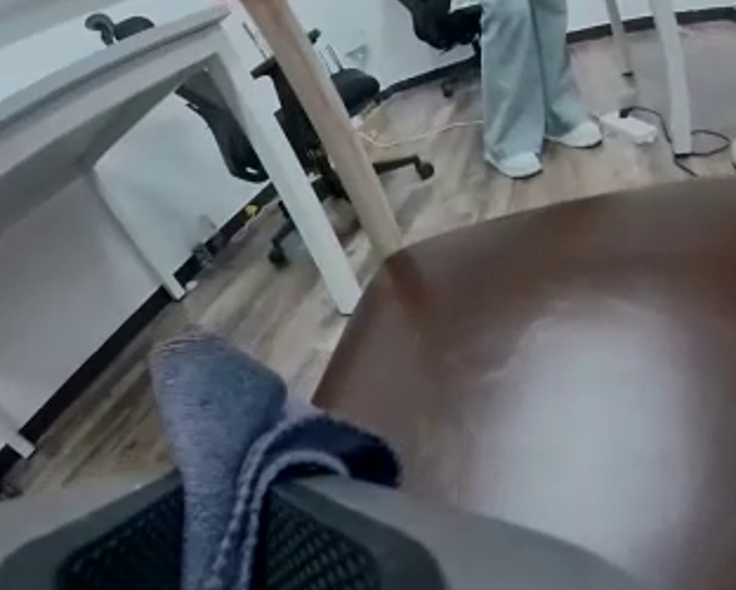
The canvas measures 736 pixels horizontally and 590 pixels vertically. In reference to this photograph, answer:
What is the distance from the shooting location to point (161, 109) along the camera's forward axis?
1348 millimetres

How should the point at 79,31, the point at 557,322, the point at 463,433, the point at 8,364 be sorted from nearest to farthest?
the point at 463,433
the point at 557,322
the point at 8,364
the point at 79,31

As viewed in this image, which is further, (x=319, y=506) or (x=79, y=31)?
(x=79, y=31)

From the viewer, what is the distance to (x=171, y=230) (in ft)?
4.691

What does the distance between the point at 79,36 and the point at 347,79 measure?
1181mm

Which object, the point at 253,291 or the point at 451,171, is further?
the point at 451,171

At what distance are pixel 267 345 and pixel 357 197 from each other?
76.8cm

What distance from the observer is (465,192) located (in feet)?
4.058

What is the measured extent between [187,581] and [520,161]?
132.2 centimetres

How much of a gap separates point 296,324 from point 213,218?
96.3 cm

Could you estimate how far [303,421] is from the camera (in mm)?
95

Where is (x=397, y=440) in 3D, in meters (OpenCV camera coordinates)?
(0.017, 0.072, 0.180)

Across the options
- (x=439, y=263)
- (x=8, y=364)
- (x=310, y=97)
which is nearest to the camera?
(x=310, y=97)

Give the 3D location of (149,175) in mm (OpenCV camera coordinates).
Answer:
(-927, -548, 1323)

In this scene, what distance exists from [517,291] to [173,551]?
221 mm

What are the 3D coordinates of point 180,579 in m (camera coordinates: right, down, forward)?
(-0.046, 0.082, 0.075)

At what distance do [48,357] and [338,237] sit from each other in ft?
3.963

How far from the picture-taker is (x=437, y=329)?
23.0cm

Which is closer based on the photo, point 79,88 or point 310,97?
point 310,97

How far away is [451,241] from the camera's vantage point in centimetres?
29.4

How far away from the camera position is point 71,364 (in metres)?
1.041

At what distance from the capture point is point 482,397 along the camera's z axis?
0.183 metres

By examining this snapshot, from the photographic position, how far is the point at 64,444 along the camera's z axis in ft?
2.800
